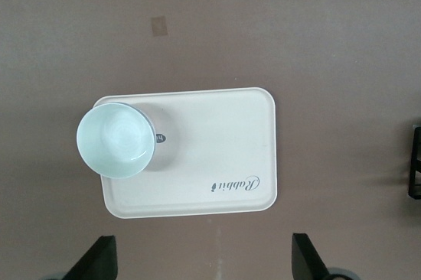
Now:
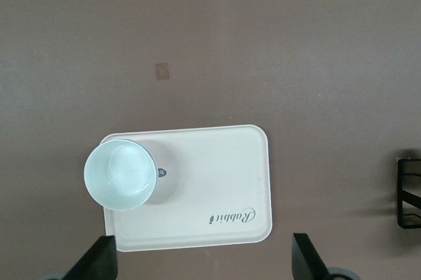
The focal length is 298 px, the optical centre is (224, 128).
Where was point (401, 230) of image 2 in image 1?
[412, 201]
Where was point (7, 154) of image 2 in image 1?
out of view
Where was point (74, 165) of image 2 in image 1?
[67, 130]
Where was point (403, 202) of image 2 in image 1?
[417, 172]
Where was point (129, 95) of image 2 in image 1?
[123, 53]
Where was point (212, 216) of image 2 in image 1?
[214, 184]
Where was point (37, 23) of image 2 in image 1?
out of view
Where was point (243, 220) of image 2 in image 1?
[247, 188]
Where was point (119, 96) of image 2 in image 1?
[111, 54]
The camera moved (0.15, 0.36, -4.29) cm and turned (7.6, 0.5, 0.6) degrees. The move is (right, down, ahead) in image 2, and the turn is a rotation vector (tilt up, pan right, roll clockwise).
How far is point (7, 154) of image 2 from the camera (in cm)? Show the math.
Match in image 1: out of view, so can't triangulate
Depth by eye: about 54.0 cm
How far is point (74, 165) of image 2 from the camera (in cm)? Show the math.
Match in image 1: (67, 130)
Lens distortion: small
Corrected for the turn = (67, 130) rotated by (-7.6, -0.5, -0.6) degrees = (62, 172)
Shift in x = 62 - 74 = -12 px
Pixels from centre = 62 - 224 = -162 px
Depth = (focal length * move right - pixels from centre * move ahead) / shift = (298 * 0.15 - (-162) * (-4.29)) / (-12) = (44.7 - 694.98) / (-12) = -650.28 / (-12) = 54.2 cm
